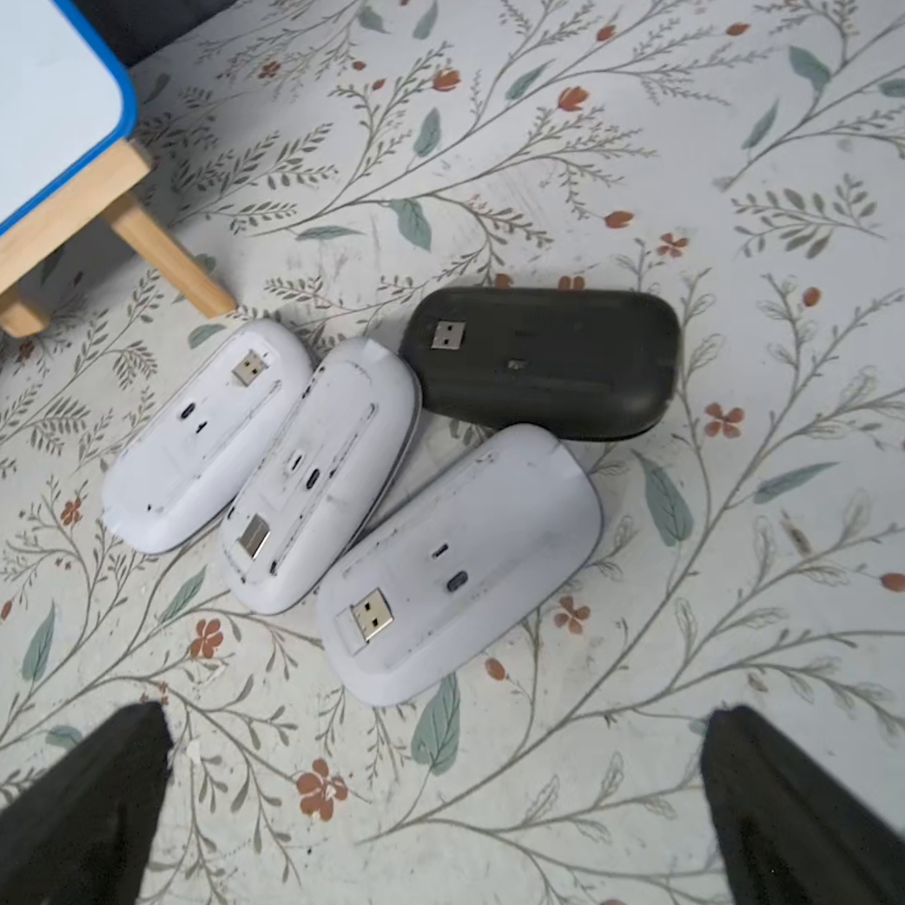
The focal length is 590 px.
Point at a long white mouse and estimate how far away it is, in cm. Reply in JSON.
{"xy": [492, 538], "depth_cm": 20.4}
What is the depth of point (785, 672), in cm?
18.8
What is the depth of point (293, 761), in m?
0.22
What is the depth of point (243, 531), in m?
0.24
